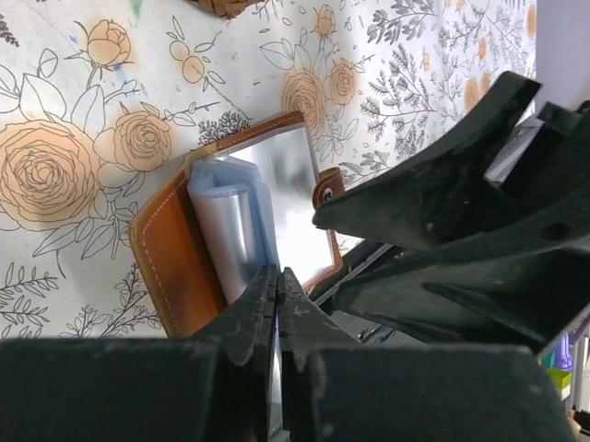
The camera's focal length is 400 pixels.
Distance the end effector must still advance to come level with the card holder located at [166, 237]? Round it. Approximately 1 centimetre.
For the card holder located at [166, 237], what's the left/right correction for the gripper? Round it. 4 centimetres to the left to line up with the card holder located at [166, 237].
